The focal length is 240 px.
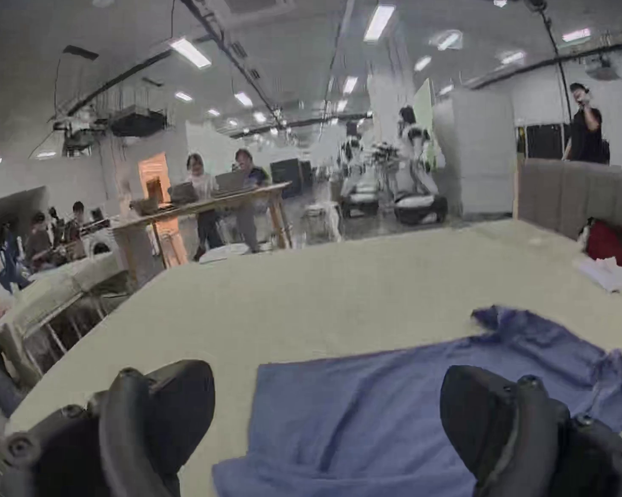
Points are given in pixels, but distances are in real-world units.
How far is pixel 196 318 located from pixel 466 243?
1022 mm

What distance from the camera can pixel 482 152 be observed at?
8.415ft

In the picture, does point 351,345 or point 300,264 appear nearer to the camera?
point 351,345

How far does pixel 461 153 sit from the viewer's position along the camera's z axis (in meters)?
2.643

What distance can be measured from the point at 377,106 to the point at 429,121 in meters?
2.612

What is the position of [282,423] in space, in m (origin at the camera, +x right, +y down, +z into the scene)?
(-0.046, 0.261, 0.301)

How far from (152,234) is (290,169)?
5.673 m

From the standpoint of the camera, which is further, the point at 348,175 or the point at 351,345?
the point at 348,175

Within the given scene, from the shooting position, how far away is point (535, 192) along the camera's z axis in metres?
0.871

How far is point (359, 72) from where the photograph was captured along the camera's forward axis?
232.03 inches

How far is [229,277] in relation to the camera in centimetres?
91.4

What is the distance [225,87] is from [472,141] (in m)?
6.811

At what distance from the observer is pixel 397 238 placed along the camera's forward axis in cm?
105.8

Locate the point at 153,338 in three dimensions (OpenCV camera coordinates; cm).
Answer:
(-44.1, 24.4, 55.1)

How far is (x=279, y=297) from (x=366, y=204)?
3.317m

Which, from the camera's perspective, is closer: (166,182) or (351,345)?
(351,345)

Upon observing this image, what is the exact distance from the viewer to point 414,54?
16.728 ft

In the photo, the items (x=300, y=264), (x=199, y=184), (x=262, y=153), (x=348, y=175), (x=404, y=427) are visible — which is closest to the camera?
(x=404, y=427)

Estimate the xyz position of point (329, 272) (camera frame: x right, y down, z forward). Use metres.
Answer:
(0.062, 0.082, 0.818)

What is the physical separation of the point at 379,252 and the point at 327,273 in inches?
9.68

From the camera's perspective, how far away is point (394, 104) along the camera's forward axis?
5.079 meters

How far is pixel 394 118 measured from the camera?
5.206m

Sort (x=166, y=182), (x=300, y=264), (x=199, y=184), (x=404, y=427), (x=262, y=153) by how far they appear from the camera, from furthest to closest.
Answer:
(x=262, y=153), (x=166, y=182), (x=199, y=184), (x=300, y=264), (x=404, y=427)
